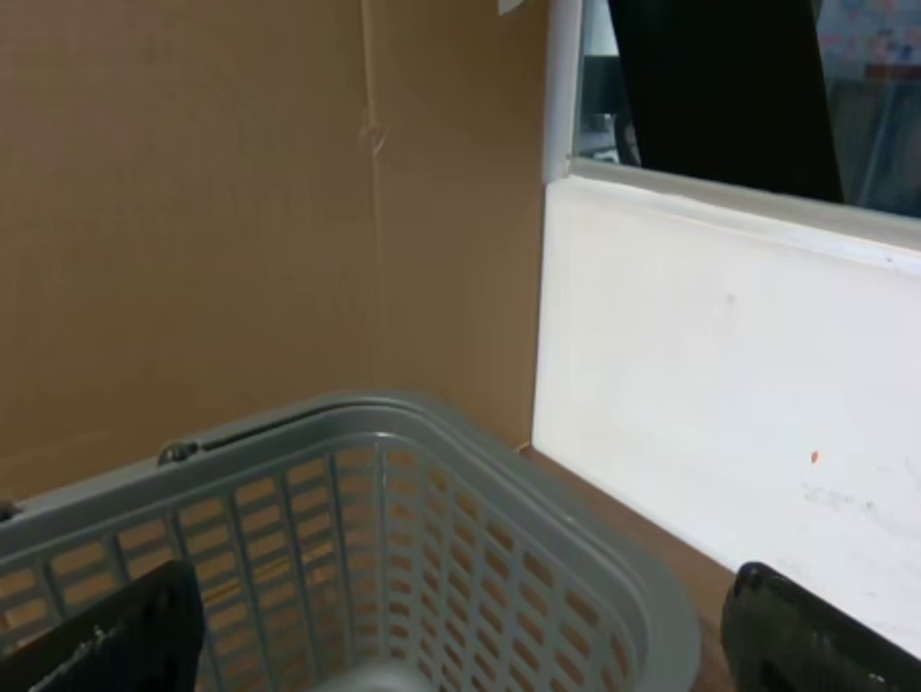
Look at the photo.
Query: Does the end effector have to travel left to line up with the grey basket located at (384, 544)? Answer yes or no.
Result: yes
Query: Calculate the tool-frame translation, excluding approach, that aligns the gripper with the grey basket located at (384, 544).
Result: The in-plane displacement from the gripper axis to the grey basket located at (384, 544) amounts to 5.6 centimetres to the left and 26.6 centimetres down.
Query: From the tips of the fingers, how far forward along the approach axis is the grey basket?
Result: The approach-axis offset between the TCP and the grey basket is 31.4 centimetres.
